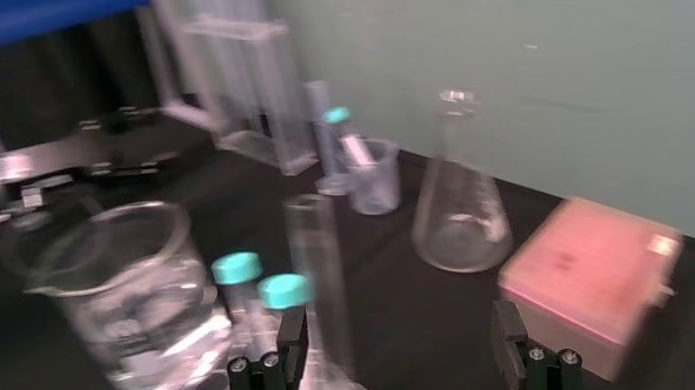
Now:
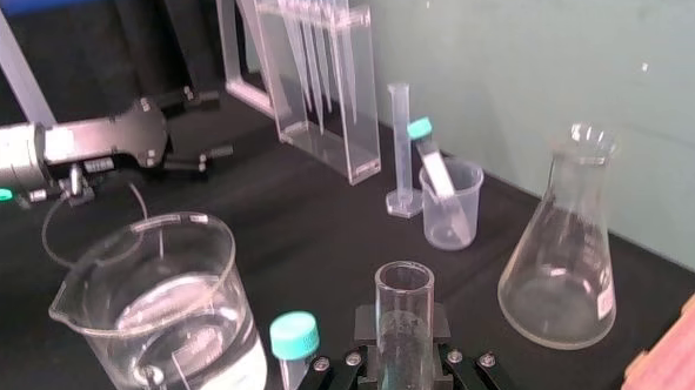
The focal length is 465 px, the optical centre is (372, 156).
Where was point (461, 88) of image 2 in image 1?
[385, 87]
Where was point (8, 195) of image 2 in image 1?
out of view
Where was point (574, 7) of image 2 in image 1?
[466, 2]
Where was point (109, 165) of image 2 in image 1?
[64, 180]
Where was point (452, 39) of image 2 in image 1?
[370, 43]
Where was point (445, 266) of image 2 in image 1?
[373, 228]
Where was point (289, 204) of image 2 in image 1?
[235, 201]
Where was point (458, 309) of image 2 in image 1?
[385, 259]
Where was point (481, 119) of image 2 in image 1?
[406, 112]
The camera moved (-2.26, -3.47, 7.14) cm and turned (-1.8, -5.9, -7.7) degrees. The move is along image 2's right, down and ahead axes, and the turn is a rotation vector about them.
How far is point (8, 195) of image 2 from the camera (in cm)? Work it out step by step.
In image 1: out of view, so can't triangulate
Depth by eye ≈ 37.4 cm
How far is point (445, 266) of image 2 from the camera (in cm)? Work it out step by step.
In image 1: (373, 228)
Lens distortion: small
Corrected for the turn = (373, 228) rotated by (1.8, 5.9, 7.7) degrees = (412, 216)
Disparity in y = 216 - 266 = -50 px
Pixels from centre = 216 - 156 = 60 px
Depth = (focal length · move down - pixels from centre · move ahead) / disparity = (465 · (-3.47) - 60 · 7.14) / (-50) = (-1613.55 - 428.4) / (-50) = -2041.95 / (-50) = 40.8 cm
